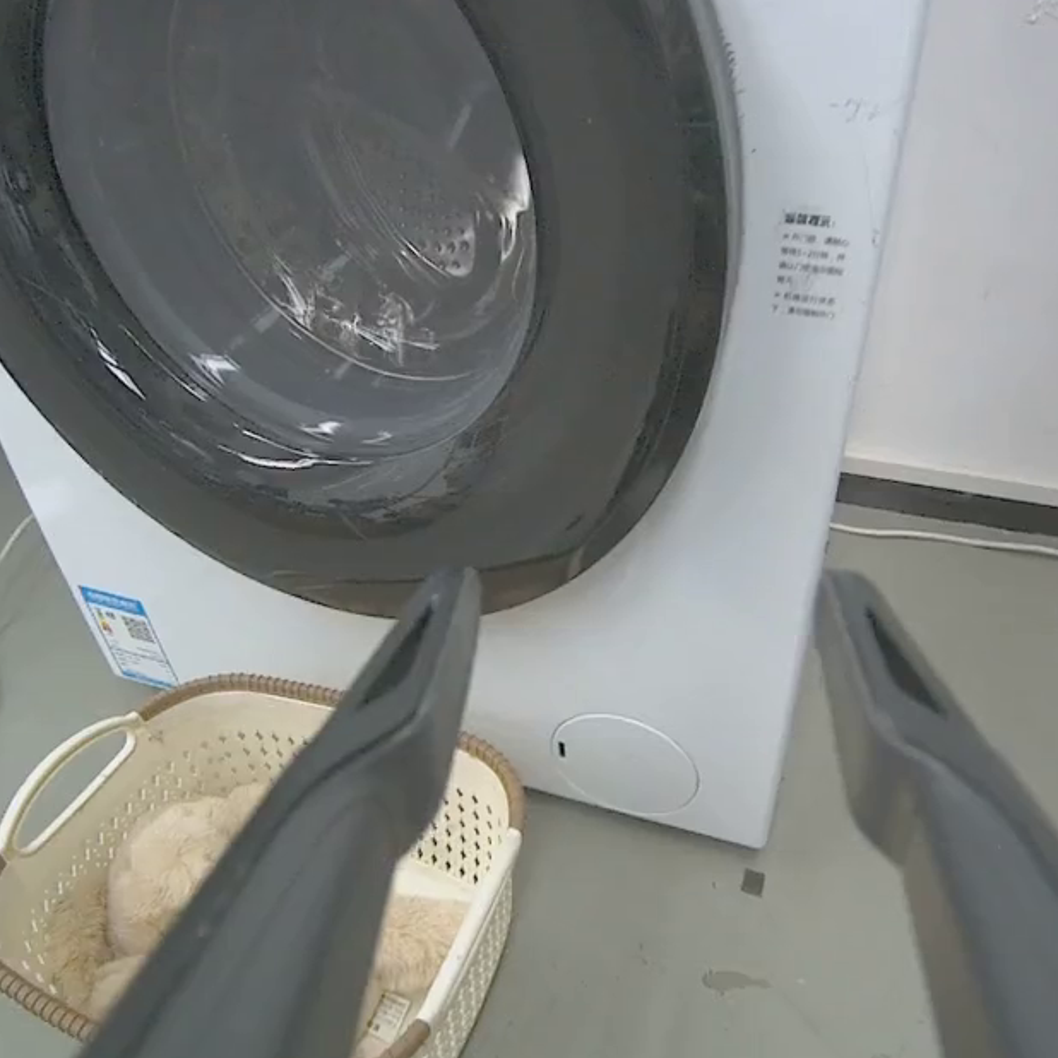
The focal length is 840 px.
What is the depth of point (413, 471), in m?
0.49
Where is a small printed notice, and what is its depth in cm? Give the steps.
Position in the image: (815, 247)
Edges: (806, 317), (818, 211)
Apparent size = sqrt((818 - 806)**2 + (317 - 211)**2) = 107 px
True size ~ 4.5 cm
Depth = focal length * true size / apparent size = 840 * 4.5 / 107 = 35.3 cm
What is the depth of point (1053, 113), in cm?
76.1
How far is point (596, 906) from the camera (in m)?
0.63
